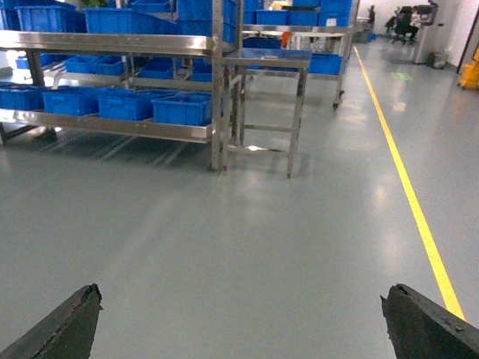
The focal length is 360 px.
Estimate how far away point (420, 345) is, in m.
0.082
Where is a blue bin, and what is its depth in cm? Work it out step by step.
Position in the image: (183, 109)
Edge pixels: (153, 109), (212, 109)
Apparent size = 212 - 153 = 59 px
Physical size ≈ 39.8 cm
Distance = focal length · physical size / apparent size = 360 · 39.8 / 59 = 242.8 cm
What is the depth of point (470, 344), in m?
0.076
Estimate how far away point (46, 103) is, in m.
2.617
